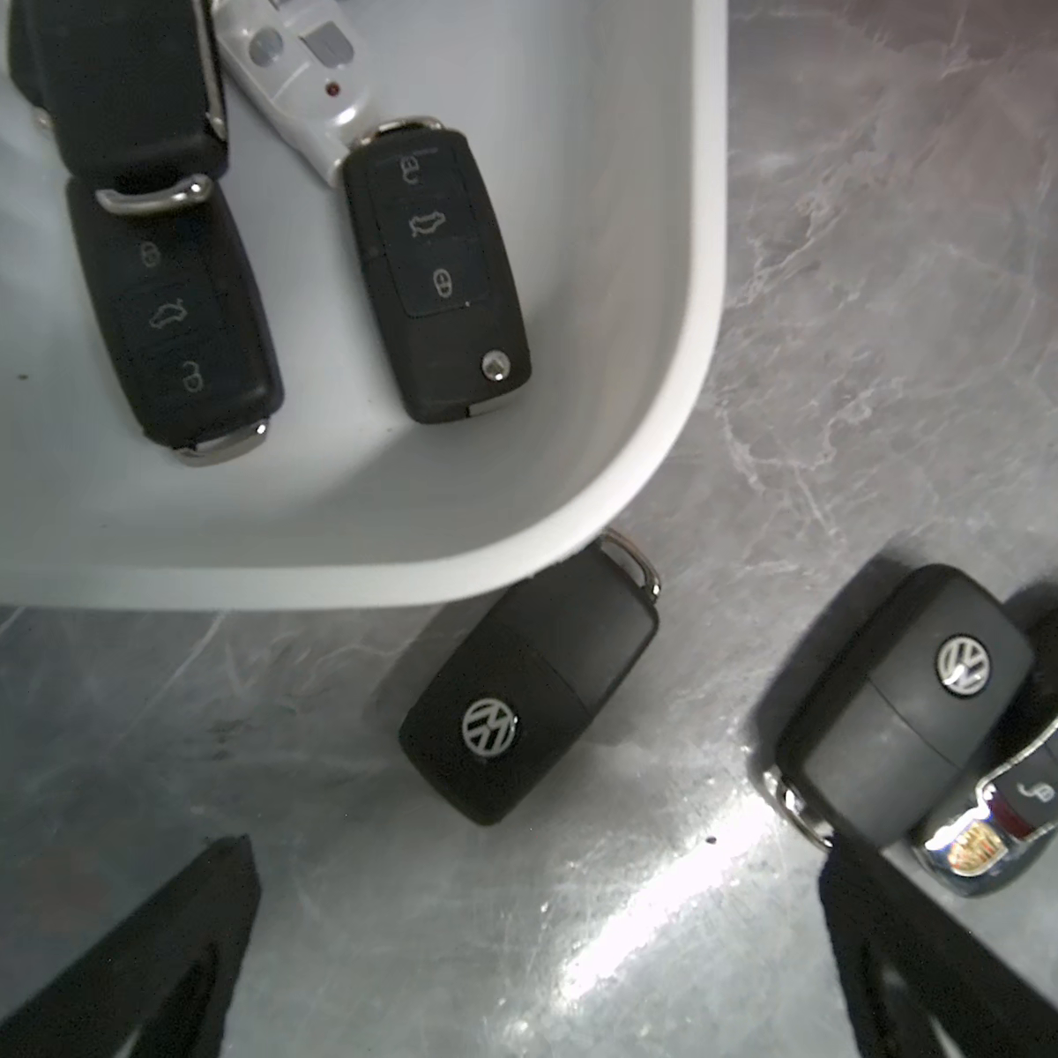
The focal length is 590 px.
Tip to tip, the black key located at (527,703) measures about seven centimetres.
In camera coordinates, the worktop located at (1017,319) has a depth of sixteen centimetres.
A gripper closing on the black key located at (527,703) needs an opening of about three centimetres.
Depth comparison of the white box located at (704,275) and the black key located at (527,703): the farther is the black key.
